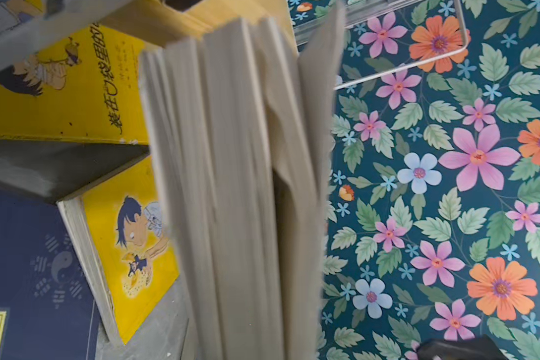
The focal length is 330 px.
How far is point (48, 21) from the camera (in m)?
0.094
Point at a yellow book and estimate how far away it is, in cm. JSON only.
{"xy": [113, 214], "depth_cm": 31.2}
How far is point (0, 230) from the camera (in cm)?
23.7
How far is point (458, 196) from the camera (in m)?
0.725
